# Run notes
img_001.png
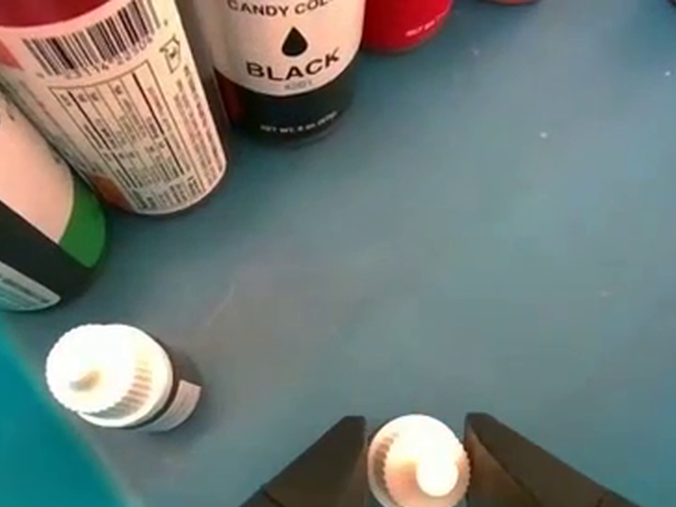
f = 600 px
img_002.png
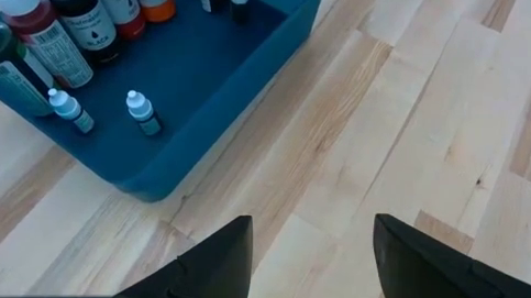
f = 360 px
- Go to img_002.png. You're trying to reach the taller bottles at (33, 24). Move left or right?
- Left.
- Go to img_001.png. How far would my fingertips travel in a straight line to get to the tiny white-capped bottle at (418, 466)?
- 1.8 centimeters.
